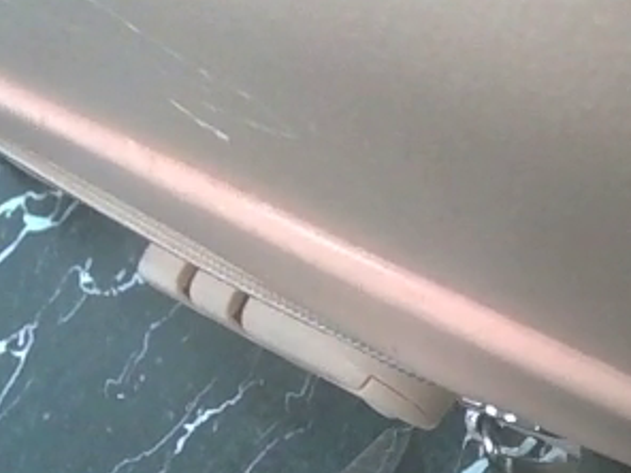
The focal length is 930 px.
**In this photo, does the spot at (615,335) lie less than 0.2 meters from the point the shot was taken from?**
yes

**what is distance of the spot at (126,408) to the camera
In m, please. No need to be exact. Digits only.**
0.31

**Is the distance from the camera to the spot at (397,241) smaller than the distance from the camera to the spot at (7,237)?**
yes

**Does the spot at (5,171) appear deeper in the image than the spot at (246,165)?**
yes

**Looking at this photo, what's the depth of the spot at (399,184) (m)? No need to be exact. Digits only.**
0.10

**Can you estimate how far the spot at (397,241) is from the spot at (615,335) (m)? No need to be exact. Digits only.**
0.03

